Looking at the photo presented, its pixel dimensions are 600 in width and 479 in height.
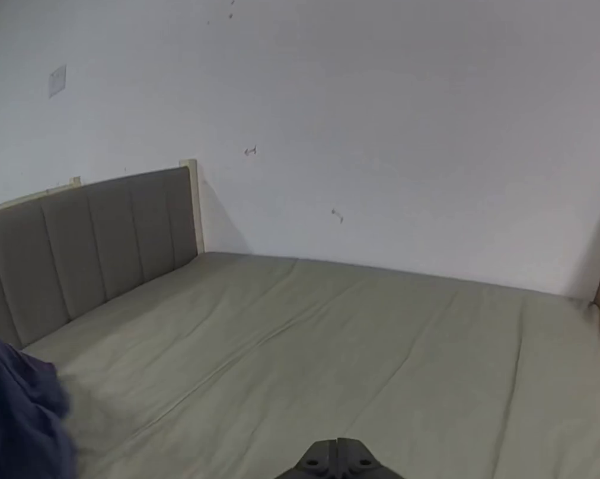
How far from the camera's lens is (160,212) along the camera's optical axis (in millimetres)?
1154

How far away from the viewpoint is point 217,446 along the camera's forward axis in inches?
15.96

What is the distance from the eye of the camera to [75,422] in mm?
435

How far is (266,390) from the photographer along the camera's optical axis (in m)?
0.53

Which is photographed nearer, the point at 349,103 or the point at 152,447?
the point at 152,447

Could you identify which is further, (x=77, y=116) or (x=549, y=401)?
(x=77, y=116)

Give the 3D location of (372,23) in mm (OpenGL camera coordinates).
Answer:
(209, 712, -948)

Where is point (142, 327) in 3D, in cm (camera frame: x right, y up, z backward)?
(-39.4, -20.2, -75.9)

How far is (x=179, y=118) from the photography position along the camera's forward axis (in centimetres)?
131.9

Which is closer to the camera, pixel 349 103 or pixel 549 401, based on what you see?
pixel 549 401

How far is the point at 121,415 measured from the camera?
1.513 feet

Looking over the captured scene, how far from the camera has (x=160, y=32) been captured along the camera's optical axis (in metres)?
1.26

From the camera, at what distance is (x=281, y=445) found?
407 millimetres

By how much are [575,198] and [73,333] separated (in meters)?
1.49

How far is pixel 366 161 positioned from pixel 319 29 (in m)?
0.49

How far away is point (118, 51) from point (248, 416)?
1726 mm

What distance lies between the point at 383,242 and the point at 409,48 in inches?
25.52

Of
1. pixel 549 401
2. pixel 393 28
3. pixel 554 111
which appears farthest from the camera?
pixel 393 28

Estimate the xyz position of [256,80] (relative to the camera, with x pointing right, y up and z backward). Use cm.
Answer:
(-16.5, 58.1, -115.2)

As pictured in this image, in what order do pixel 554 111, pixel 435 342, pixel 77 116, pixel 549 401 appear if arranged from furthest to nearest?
pixel 77 116
pixel 554 111
pixel 435 342
pixel 549 401

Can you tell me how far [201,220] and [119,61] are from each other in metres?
0.94

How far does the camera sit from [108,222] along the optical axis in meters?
0.94

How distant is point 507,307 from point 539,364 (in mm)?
280
